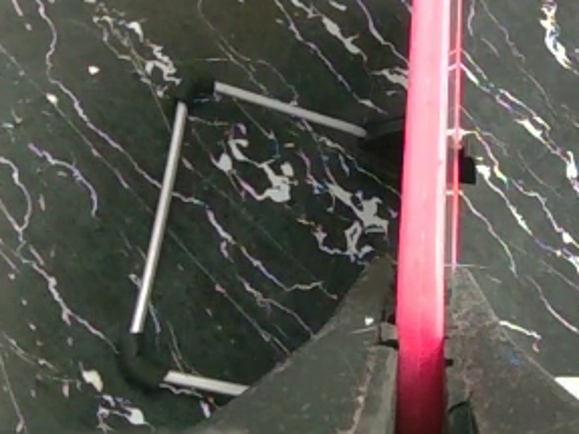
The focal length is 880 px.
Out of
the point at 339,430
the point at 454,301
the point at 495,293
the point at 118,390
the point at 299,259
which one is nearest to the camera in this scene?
the point at 339,430

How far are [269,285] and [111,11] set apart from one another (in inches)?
6.13

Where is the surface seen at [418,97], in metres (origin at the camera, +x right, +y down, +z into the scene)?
(0.019, -0.017, 0.123)

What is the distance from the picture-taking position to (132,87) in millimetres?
426

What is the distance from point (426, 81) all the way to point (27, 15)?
0.33 metres

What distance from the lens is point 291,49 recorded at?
1.595 ft

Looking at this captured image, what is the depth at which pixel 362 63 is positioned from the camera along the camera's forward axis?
508 millimetres

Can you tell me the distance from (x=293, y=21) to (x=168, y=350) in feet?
0.69

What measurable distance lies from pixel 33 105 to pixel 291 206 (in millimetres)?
126

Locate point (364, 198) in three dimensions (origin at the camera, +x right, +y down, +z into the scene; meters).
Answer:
(0.041, -0.010, 0.463)

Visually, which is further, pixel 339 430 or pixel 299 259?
pixel 299 259

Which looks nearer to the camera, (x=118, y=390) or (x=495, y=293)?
(x=118, y=390)

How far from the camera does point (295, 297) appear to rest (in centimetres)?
41.6

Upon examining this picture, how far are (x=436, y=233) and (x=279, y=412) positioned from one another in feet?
0.13

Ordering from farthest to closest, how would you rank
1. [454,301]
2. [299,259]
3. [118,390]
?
[299,259], [118,390], [454,301]

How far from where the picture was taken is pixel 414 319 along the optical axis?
11.2 centimetres

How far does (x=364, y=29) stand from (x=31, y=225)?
240 millimetres

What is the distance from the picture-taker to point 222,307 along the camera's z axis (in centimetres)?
39.6

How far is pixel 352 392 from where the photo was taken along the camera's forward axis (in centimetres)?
8.9

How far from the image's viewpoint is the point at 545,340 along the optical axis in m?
0.48

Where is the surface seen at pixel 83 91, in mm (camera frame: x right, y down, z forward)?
(-91, -57, 413)

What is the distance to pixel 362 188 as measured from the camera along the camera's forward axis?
46.6cm
